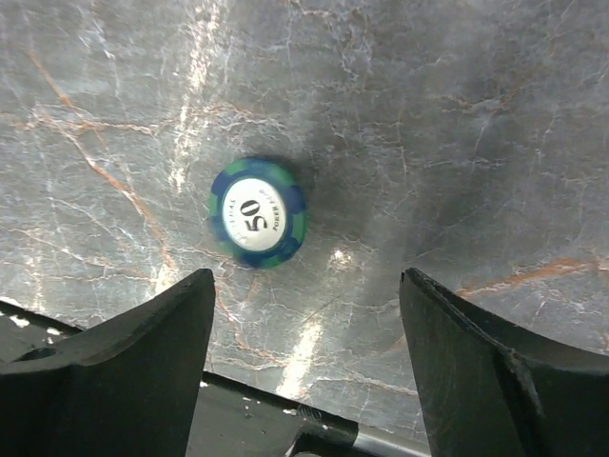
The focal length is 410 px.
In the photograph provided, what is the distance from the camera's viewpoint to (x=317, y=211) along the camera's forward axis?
6.01 inches

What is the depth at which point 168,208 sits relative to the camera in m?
0.161

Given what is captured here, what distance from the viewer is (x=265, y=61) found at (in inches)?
5.23

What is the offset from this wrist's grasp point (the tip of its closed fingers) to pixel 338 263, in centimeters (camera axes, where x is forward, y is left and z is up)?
(1.1, -1.2, 0.4)

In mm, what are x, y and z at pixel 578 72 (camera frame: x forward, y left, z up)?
(121, -82, 47)

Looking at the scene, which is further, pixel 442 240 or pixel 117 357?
pixel 442 240

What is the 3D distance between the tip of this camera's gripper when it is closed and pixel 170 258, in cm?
6.0

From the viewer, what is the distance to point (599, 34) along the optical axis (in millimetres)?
116

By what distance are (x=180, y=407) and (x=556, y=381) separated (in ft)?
0.294

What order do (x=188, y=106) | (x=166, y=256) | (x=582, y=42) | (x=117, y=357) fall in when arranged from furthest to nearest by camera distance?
(x=166, y=256) → (x=188, y=106) → (x=582, y=42) → (x=117, y=357)

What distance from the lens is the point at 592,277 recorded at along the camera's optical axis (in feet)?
0.486

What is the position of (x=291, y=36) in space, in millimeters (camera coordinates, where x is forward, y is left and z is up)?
(128, 4, 60)

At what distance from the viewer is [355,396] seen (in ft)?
0.622

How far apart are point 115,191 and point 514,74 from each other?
0.480ft

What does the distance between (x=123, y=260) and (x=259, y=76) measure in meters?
0.097

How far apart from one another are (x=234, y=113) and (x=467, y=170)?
3.22 inches

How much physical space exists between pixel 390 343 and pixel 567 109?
0.108 meters

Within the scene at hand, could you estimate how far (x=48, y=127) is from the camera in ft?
0.503

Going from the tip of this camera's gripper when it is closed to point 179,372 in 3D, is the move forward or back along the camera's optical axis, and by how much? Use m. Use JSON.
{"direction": "back", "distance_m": 0.042}

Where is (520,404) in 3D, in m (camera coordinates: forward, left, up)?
(0.063, -0.034, -0.027)

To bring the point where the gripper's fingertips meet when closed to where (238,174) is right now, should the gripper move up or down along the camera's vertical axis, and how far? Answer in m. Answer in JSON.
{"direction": "up", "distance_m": 0.035}

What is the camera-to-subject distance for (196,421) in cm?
21.1

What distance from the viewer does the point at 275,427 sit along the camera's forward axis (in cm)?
20.5

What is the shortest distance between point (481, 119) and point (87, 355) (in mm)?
126

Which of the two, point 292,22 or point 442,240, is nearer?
point 292,22

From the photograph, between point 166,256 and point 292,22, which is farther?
point 166,256

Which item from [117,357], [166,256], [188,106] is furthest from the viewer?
[166,256]
